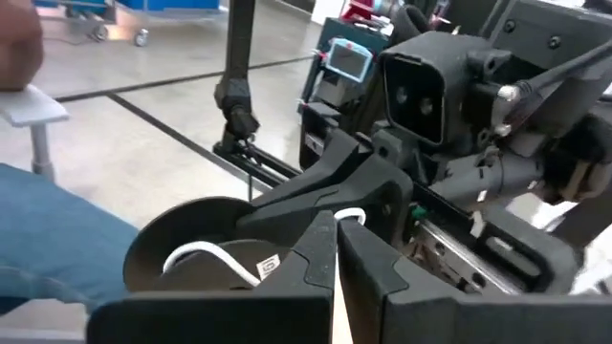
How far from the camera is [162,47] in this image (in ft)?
10.28

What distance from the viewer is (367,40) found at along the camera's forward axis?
81.31 inches

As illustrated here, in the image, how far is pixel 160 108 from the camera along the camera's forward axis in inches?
86.72

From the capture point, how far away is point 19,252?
48.3cm

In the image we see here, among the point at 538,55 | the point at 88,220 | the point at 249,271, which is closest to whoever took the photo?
the point at 249,271

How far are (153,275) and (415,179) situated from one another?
0.429 ft

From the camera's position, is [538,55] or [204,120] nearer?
[538,55]

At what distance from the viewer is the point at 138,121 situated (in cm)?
199.8

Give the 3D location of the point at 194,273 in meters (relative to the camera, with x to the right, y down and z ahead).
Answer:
(-0.040, 0.036, 0.109)

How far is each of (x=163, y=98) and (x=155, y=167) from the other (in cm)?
84.3

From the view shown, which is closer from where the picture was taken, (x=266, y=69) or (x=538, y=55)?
(x=538, y=55)

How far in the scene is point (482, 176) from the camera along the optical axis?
0.18m

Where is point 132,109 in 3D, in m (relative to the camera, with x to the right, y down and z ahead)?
(-1.190, -0.435, 2.092)

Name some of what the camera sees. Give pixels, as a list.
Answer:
- small black reel [200,253]

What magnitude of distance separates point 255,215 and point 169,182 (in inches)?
65.37

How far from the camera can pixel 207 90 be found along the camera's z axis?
8.698ft

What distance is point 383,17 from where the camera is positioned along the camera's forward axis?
2114 mm

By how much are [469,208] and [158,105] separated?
240.5cm
